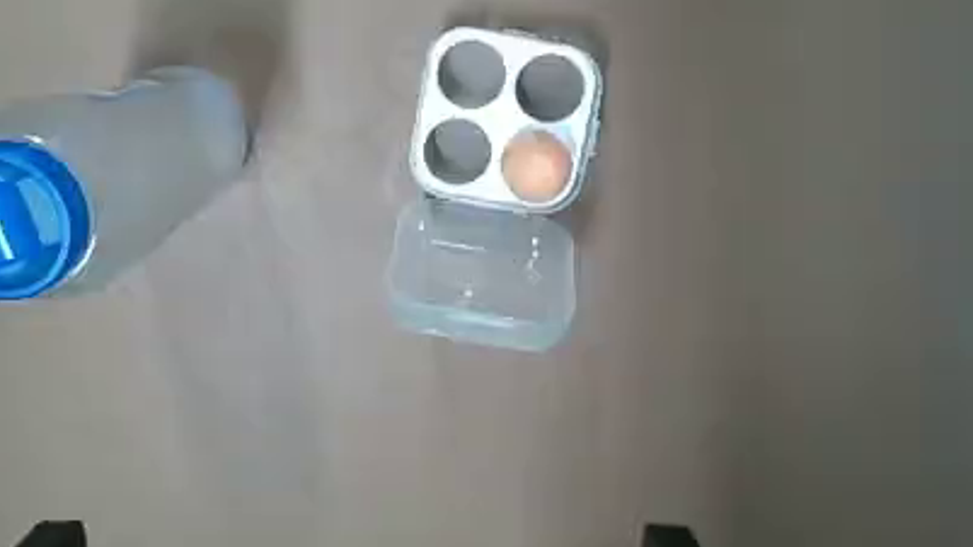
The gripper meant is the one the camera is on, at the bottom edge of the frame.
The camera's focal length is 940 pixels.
What's the lateral misalignment of the bottle @ (64, 185) relative to the jaws? Report lengths in centimeters.
=> Just about 13.6 centimeters left.
how far the brown egg @ (538, 160) from gripper fingers
Report lengths in centimeters.
=> The gap is 41.0 centimeters.
Q: how far are the fingertips from the egg carton @ (494, 85)? Report lengths in centimeters.
=> Around 43.8 centimeters, I'd say.
How far to go forward till I'm level with the bottle @ (64, 185)? Report lengths in centimeters.
=> Around 21.8 centimeters to go.
